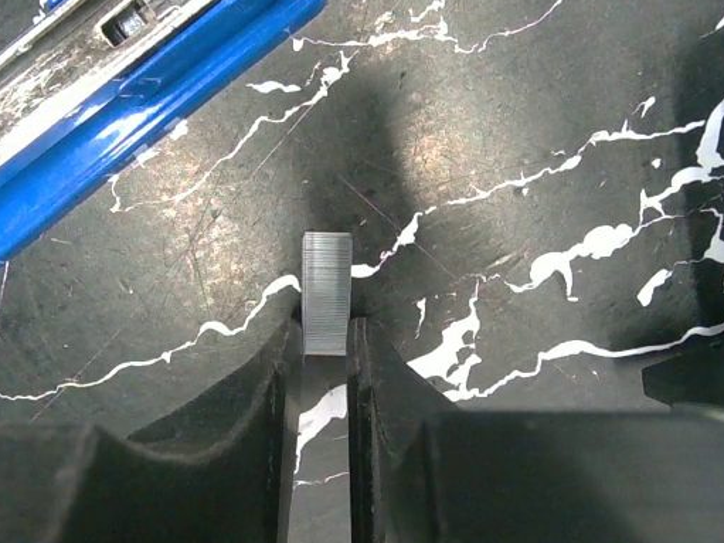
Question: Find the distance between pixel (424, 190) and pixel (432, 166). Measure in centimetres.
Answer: 0.6

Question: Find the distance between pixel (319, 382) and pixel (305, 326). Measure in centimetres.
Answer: 1.8

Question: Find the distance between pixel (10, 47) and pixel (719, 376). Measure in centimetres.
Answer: 16.8

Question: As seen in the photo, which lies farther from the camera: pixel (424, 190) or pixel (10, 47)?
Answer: pixel (424, 190)

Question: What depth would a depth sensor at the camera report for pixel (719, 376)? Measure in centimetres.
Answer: 13.3

